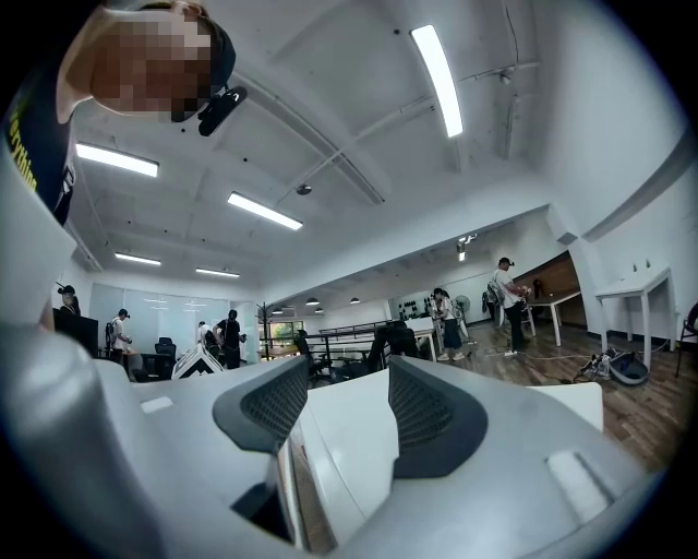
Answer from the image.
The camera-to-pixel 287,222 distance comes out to eight feet.
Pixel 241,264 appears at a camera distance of seventeen feet.
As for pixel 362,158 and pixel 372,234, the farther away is pixel 372,234.
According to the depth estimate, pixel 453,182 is eight feet from the camera.
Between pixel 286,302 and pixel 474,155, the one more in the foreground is pixel 474,155.
